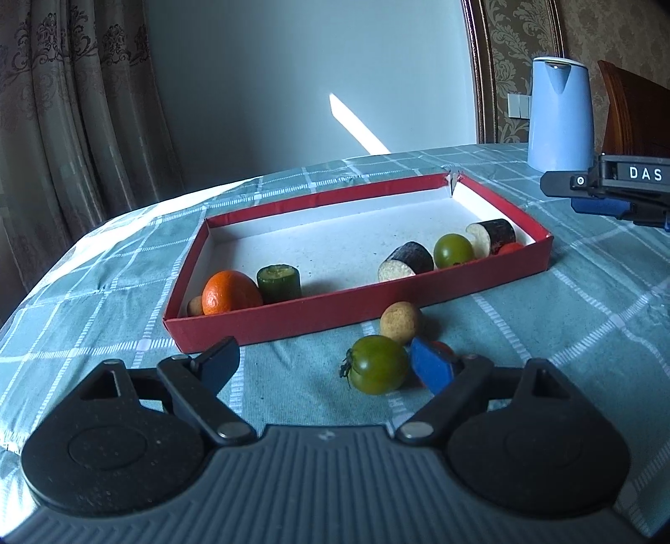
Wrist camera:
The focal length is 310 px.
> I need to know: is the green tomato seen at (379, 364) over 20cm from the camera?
No.
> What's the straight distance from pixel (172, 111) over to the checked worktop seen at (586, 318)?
137.5cm
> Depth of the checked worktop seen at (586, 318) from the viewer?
Maybe 16.4cm.
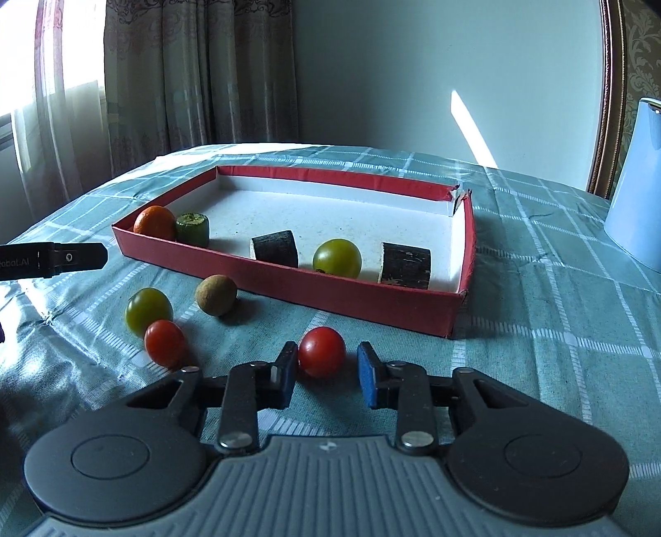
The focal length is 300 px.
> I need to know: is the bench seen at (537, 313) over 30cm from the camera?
No.
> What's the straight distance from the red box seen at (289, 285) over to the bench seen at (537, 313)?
17.8cm
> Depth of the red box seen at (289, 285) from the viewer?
Maybe 19.2cm.
